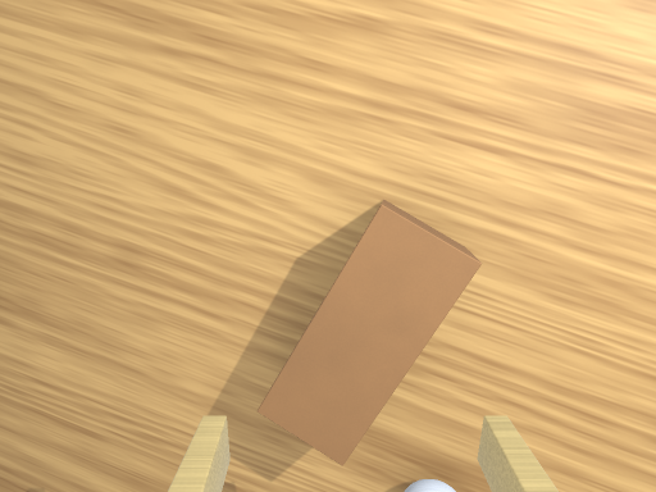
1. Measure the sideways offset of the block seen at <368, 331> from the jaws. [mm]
Right by 11 millimeters.
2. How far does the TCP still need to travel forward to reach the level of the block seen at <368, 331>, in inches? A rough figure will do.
3 inches.
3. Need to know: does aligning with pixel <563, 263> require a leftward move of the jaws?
No.
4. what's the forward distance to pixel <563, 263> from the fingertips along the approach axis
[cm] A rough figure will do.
10 centimeters.
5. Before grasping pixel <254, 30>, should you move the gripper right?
No.
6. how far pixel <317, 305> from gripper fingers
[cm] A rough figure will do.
12 centimeters.
